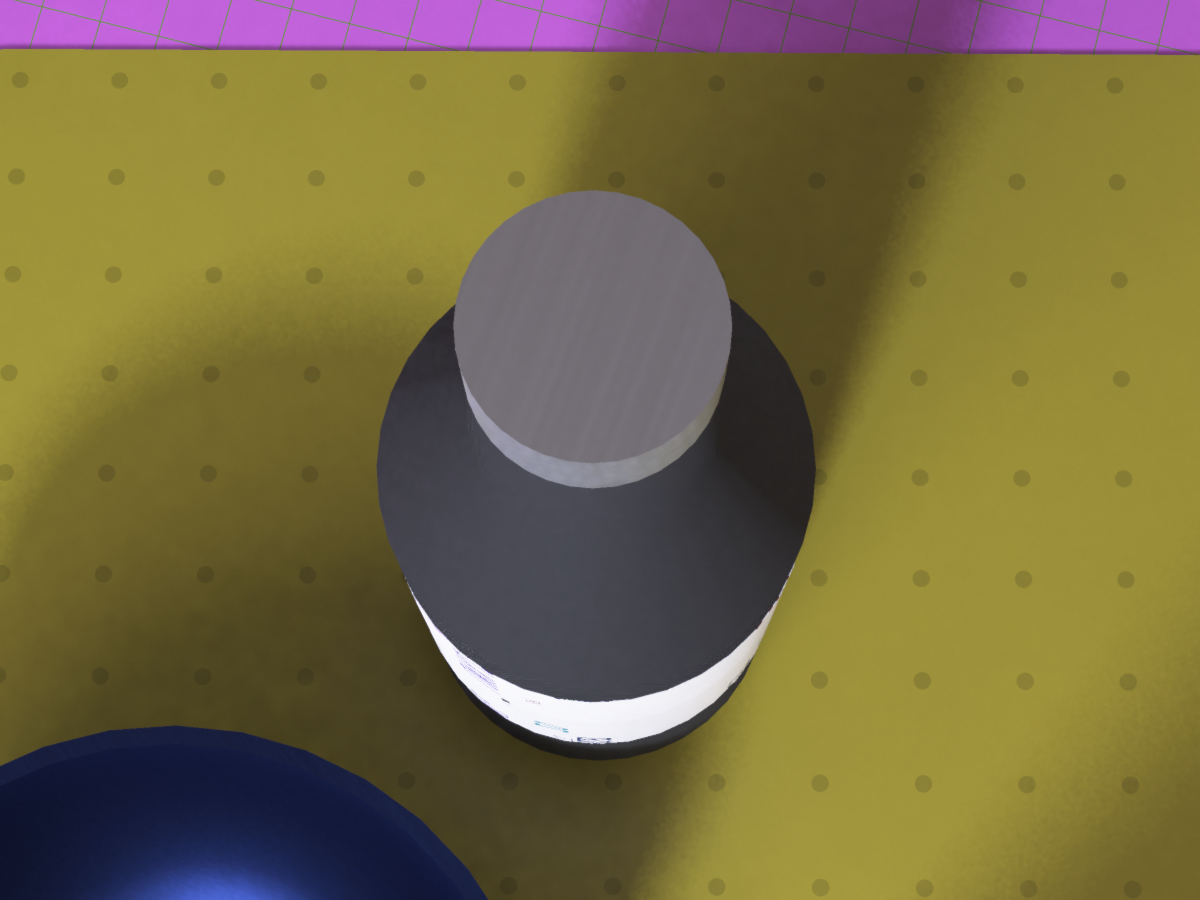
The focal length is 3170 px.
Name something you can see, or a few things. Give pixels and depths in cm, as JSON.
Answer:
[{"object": "bottle", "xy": [596, 479], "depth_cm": 34.9}]

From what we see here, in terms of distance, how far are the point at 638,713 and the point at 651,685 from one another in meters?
0.039

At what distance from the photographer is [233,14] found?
0.588 m

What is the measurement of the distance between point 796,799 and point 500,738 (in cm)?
5.4

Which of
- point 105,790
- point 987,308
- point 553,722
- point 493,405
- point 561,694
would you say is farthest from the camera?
point 987,308

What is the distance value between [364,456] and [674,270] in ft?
0.779

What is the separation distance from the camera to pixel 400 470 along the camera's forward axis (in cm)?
42.2

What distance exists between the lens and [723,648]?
43.3cm

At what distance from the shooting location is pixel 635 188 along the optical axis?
0.581 meters

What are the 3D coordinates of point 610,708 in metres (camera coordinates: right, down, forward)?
(0.002, 0.038, 0.461)

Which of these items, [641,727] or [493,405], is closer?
[493,405]

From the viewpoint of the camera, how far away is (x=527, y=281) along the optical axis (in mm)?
342

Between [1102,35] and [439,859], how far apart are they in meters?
0.201

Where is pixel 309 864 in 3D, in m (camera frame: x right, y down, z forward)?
(-0.050, 0.071, 0.544)

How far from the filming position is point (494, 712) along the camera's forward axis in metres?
0.533

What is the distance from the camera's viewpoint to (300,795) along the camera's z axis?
0.529 m

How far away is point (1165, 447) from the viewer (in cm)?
57.3

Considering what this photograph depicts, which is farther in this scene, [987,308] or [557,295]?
[987,308]
